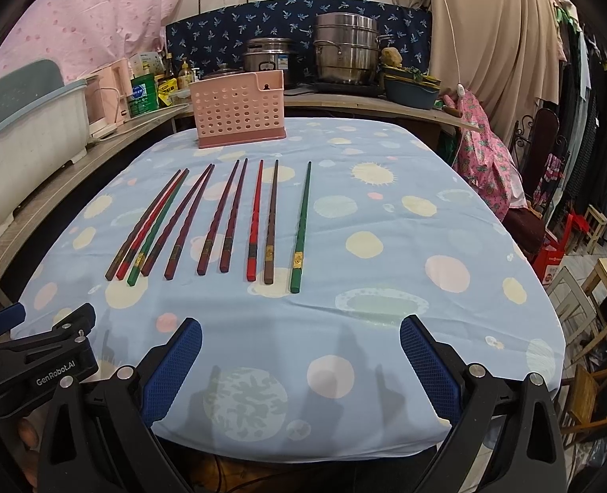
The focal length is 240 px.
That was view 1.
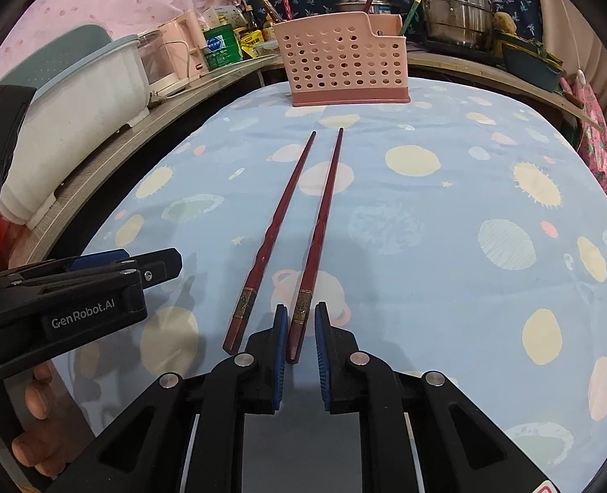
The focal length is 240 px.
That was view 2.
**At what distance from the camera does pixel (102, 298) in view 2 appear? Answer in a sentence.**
Pixel (102, 298) in view 2 lies at roughly 2.5 in from the camera.

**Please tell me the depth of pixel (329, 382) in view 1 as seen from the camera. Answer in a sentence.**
Along the camera's viewing axis, pixel (329, 382) in view 1 is 5.3 in out.

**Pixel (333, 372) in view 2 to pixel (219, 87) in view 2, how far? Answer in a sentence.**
In the real scene, pixel (333, 372) in view 2 and pixel (219, 87) in view 2 are separated by 21.1 in, point to point.

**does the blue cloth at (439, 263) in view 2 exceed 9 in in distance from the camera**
nope

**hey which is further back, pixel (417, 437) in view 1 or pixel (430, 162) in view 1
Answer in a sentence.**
As for pixel (417, 437) in view 1 and pixel (430, 162) in view 1, the farther away is pixel (430, 162) in view 1.

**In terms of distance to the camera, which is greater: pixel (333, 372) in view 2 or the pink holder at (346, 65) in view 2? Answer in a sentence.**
Between the pink holder at (346, 65) in view 2 and pixel (333, 372) in view 2, the one that lies farther from the camera is the pink holder at (346, 65) in view 2.

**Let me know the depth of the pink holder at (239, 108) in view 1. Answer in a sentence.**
The photo places the pink holder at (239, 108) in view 1 at a depth of 16.3 in.

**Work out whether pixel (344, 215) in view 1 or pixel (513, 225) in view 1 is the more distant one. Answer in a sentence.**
Out of pixel (344, 215) in view 1 and pixel (513, 225) in view 1, the one further from the camera is pixel (513, 225) in view 1.

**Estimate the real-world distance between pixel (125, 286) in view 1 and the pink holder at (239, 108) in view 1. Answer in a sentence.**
As the crow flies, pixel (125, 286) in view 1 to the pink holder at (239, 108) in view 1 is 15.0 in.

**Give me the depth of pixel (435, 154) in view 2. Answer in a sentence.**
The photo places pixel (435, 154) in view 2 at a depth of 7.8 in.

